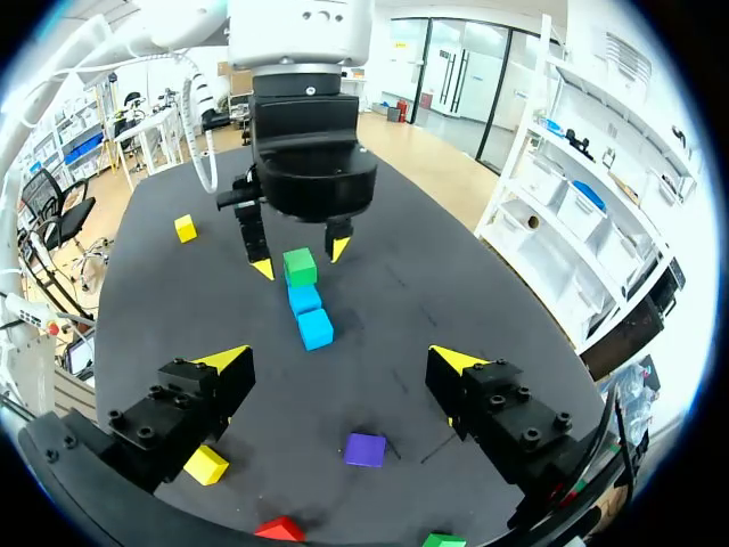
Question: Work out which of point (x=324, y=99) and the placed green cube at pixel (x=299, y=268) is closer to the camera.
Answer: Point (x=324, y=99), by the look of it.

Question: How far is point (x=458, y=116) from me, looking through this camera in metres?
Answer: The depth is 2.93 metres.

Question: Which one is more in the foreground, point (x=390, y=157) or point (x=415, y=65)?
Answer: Closer: point (x=390, y=157)

Question: Find the depth of point (x=499, y=129). (Unit: metres)
Answer: The camera is 2.44 metres from point (x=499, y=129).

Question: Measured from the camera, is point (x=435, y=96) farther than point (x=248, y=317)? (yes/no)
Answer: yes

Question: how far is point (x=458, y=116) from the placed green cube at pixel (x=299, y=268) in real life
(Unit: metres)
Answer: approx 3.95 metres

Question: How far are point (x=435, y=96) and point (x=390, y=157) from each other in metres?
Answer: ~1.93 metres

